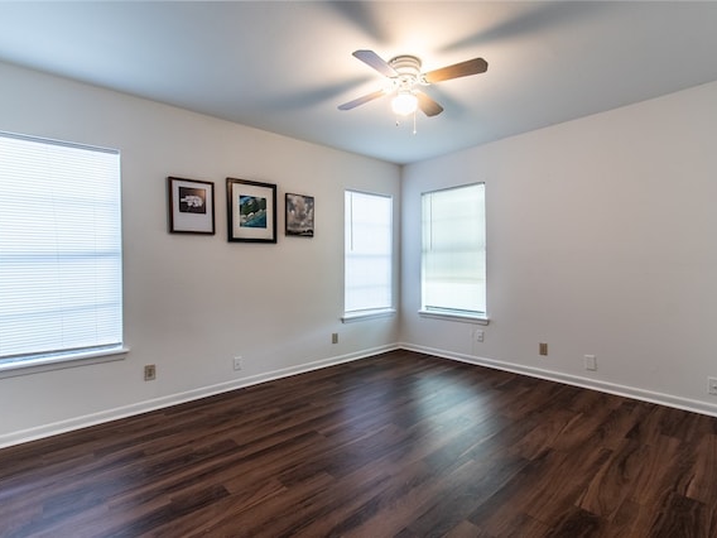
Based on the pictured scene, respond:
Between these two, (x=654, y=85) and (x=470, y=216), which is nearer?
(x=654, y=85)

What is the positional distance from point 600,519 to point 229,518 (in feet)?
5.74

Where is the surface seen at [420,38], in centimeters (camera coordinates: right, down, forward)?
(37, -134, 216)

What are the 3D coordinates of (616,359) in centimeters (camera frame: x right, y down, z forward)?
(231, 80, 322)

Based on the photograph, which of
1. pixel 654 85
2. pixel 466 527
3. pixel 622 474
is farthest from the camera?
pixel 654 85

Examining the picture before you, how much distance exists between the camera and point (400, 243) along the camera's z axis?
512 centimetres

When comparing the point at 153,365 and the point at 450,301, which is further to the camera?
the point at 450,301

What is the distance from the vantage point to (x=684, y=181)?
111 inches

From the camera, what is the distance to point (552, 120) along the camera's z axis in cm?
343

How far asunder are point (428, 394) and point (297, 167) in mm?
2671

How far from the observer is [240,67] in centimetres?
255

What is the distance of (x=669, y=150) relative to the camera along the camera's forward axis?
289 cm

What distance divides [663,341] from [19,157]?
5.02 meters

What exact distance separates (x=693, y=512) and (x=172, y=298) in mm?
3652

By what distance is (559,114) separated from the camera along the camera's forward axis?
3.27 metres

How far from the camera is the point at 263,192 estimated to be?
3.78 metres

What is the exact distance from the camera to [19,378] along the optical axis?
2621mm

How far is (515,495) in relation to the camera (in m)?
1.89

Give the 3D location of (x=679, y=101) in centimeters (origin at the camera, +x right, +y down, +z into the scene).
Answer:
(253, -132, 281)

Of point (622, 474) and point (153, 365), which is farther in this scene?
point (153, 365)

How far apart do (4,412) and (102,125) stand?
2.09 meters

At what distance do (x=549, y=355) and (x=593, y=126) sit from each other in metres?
2.21

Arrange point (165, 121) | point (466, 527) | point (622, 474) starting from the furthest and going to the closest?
point (165, 121) > point (622, 474) > point (466, 527)
